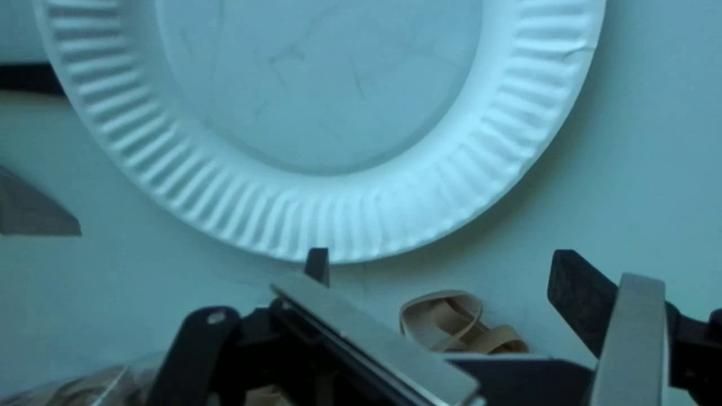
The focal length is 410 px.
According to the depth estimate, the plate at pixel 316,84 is 187 mm from the camera.
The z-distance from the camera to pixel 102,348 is 253 mm.
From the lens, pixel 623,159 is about 192 mm away.
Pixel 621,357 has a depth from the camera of 86 mm.
